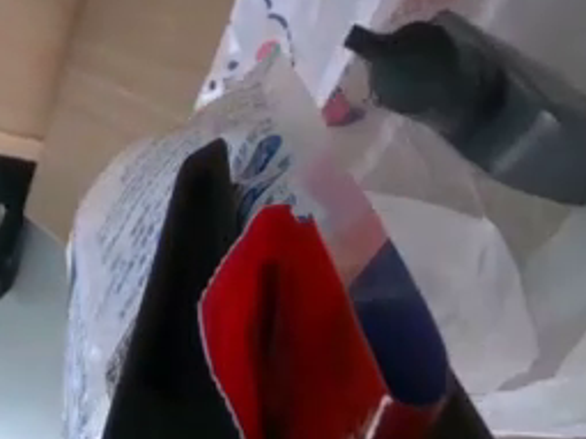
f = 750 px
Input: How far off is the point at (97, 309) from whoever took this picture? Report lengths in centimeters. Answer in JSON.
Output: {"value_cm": 13.2}
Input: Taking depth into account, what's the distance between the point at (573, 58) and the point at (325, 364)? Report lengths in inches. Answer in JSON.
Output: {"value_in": 12.3}
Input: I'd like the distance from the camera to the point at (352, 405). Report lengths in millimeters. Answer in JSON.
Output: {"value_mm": 67}
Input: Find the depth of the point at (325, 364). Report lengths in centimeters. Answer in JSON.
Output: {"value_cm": 7.1}
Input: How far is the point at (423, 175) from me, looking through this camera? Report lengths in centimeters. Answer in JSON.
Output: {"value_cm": 38.6}
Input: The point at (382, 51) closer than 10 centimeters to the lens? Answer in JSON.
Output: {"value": false}
